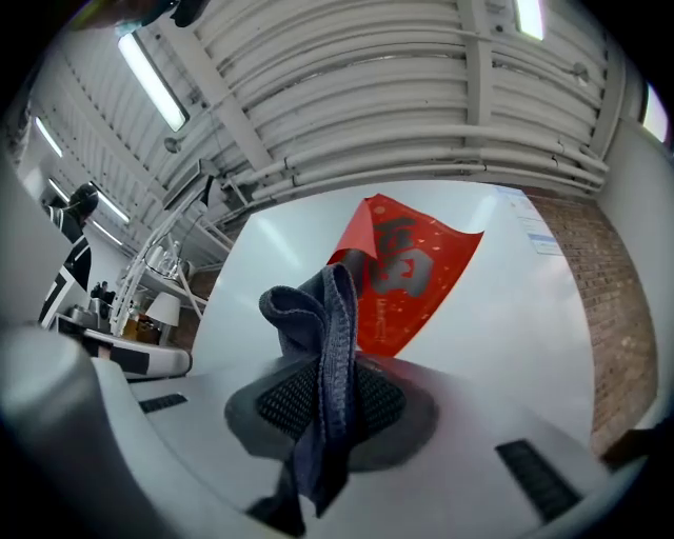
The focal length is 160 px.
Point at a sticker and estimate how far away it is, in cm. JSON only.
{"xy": [411, 275], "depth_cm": 13.0}
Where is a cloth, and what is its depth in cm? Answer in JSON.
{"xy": [328, 338], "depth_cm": 9.4}
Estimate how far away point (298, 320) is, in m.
0.105
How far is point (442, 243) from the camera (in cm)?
13.3
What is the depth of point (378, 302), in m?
0.128
